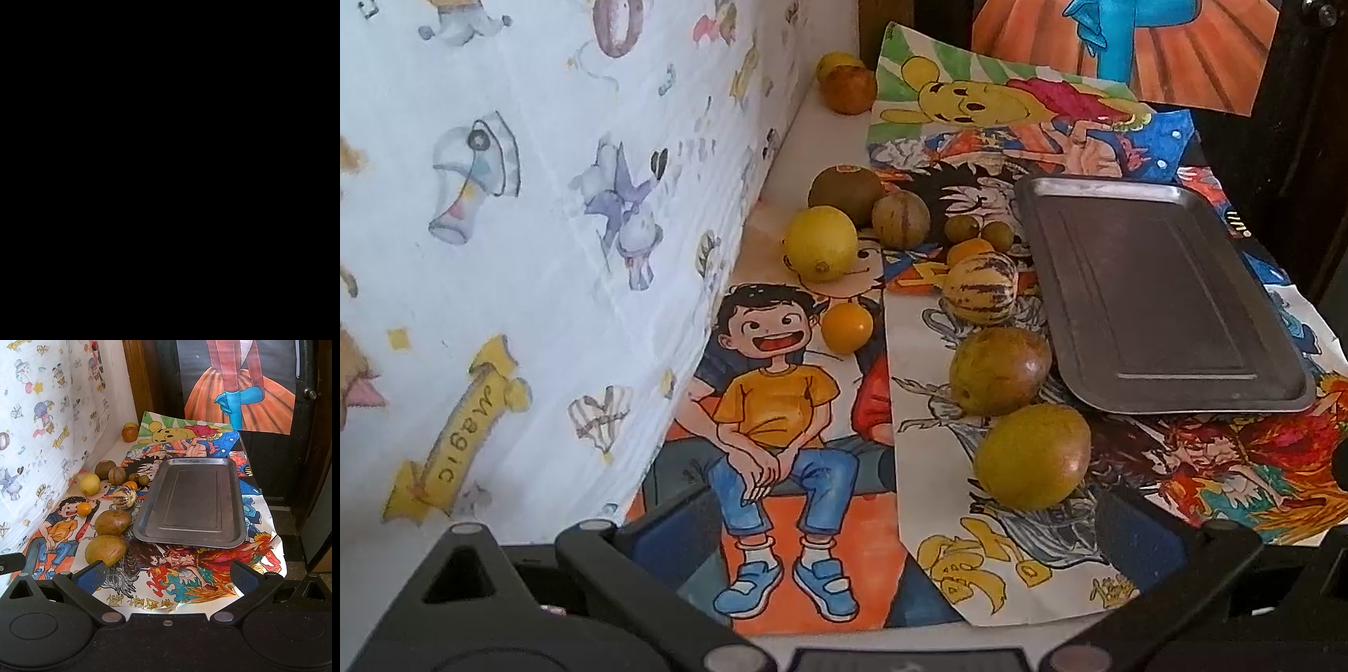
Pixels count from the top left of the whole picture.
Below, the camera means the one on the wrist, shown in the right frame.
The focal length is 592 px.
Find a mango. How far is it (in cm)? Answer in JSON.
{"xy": [1031, 455], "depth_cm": 28.1}
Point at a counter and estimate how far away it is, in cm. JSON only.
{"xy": [816, 129], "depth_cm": 64.0}
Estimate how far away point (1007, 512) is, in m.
0.304
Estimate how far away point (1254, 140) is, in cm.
101.4
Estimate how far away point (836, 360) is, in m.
0.385
